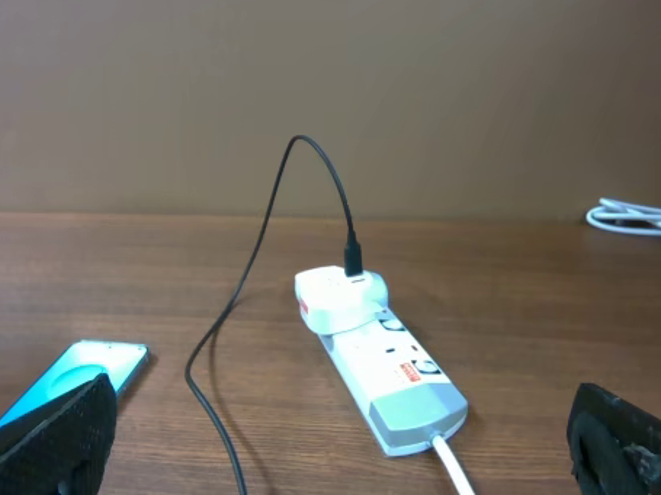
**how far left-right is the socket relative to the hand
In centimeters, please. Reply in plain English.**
2.8 centimeters right.

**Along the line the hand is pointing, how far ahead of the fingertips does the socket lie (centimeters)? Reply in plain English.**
19.2 centimeters from the fingertips.

